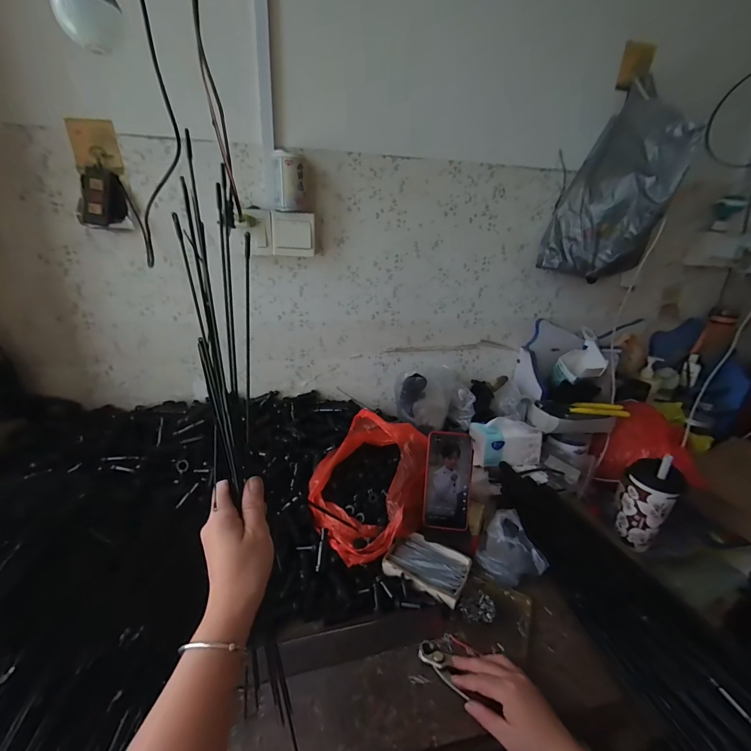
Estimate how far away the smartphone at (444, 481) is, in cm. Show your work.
Opposite edges: (451, 432), (444, 530)
Real span parallel to the image plane: about 17.1 cm
Apparent span = sqrt((451 - 444)^2 + (530 - 432)^2) = 98 px
Focal length: about 360 px
Depth = focal length * real span / apparent span = 360 * 17.1 / 98 = 62.8 cm
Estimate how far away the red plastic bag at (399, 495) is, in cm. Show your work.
Opposite edges: (363, 409), (363, 564)
Real span parallel to the image plane: about 28.9 cm
Apparent span = 564 - 409 = 155 px
Depth = focal length * real span / apparent span = 360 * 28.9 / 155 = 67.1 cm
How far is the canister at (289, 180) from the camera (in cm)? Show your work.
Opposite edges: (288, 150), (290, 212)
Real span parallel to the image plane: about 12.0 cm
Apparent span = sqrt((290 - 288)^2 + (212 - 150)^2) = 62 px
Depth = focal length * real span / apparent span = 360 * 12.0 / 62 = 69.7 cm
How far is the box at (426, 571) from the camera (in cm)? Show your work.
Opposite edges: (392, 547), (464, 585)
Real span parallel to the image plane: about 13.3 cm
Apparent span = sqrt((464 - 392)^2 + (585 - 547)^2) = 81 px
Depth = focal length * real span / apparent span = 360 * 13.3 / 81 = 59.1 cm
